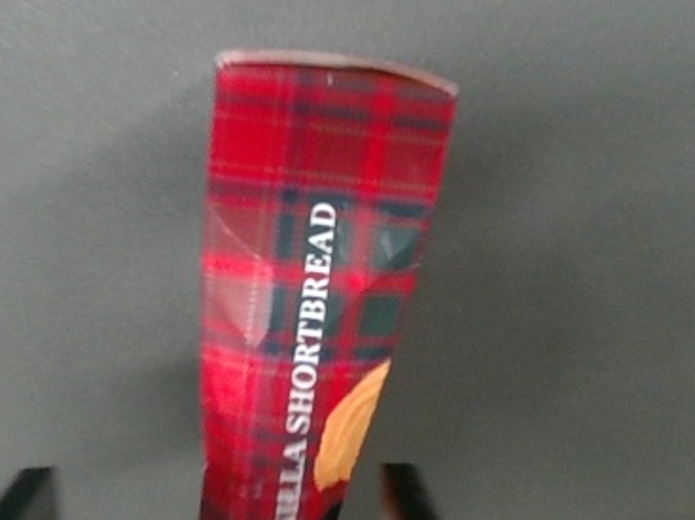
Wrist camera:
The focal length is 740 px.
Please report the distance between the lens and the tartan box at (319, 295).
approx. 127 millimetres

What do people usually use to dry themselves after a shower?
A towel.

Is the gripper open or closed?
It's open.

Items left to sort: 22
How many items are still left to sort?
22 items.

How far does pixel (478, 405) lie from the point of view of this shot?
approx. 247 millimetres

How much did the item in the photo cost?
I can't tell from the photo.

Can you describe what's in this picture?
A red tartan shortbread box lies on a plain grey surface, with the dark tips of a gripper visible at the bottom edge.

